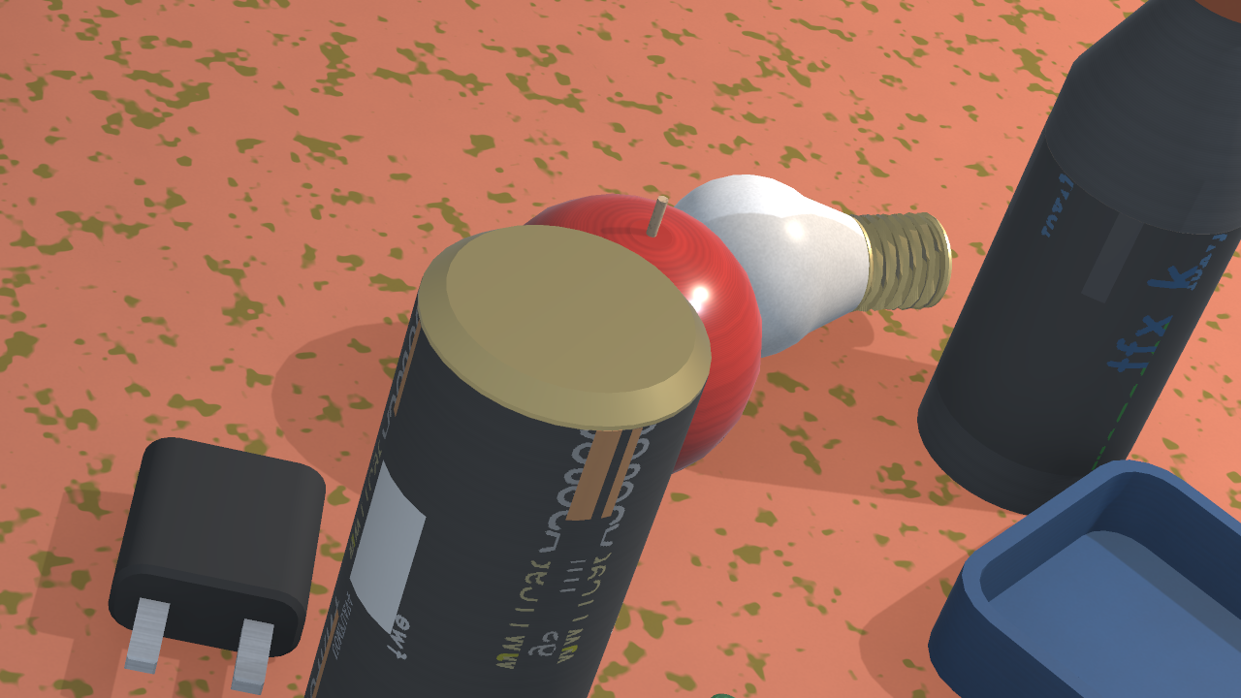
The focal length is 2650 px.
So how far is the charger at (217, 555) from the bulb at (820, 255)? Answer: My estimate is 18.5 cm.
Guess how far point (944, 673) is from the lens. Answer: I'd say 61.3 cm.
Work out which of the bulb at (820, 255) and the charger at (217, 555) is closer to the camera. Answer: The charger is nearer the lens.
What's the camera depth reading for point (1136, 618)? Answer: Its depth is about 64.5 cm.
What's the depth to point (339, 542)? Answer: It's 59.6 cm away.
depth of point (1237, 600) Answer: The depth is 65.3 cm.
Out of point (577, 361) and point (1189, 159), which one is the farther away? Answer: It's point (1189, 159).
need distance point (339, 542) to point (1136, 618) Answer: I get 19.6 cm.
